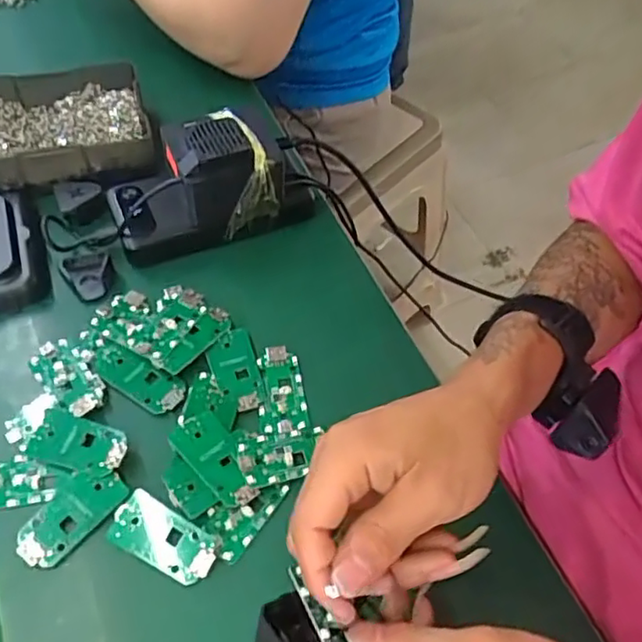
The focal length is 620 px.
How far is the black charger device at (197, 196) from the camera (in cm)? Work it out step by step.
Opposite edges: (109, 209), (286, 158)
Actual size ≈ 14.2 cm
Size in the image = sqrt((286 - 109)^2 + (209 - 158)^2) = 184 px
Distance from the camera = focal length * actual size / size in the image = 620 * 14.2 / 184 = 47.8 cm
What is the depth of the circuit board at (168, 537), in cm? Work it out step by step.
Opposite edges: (117, 509), (209, 572)
Actual size ≈ 6.4 cm
Size in the image = sqrt((209 - 117)^2 + (572 - 509)^2) = 112 px
Distance from the camera = focal length * actual size / size in the image = 620 * 6.4 / 112 = 35.4 cm
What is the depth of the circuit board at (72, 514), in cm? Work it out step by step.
Opposite edges: (116, 472), (25, 563)
Actual size ≈ 7.5 cm
Size in the image = sqrt((116 - 25)^2 + (563 - 472)^2) = 129 px
Distance from the camera = focal length * actual size / size in the image = 620 * 7.5 / 129 = 36.0 cm
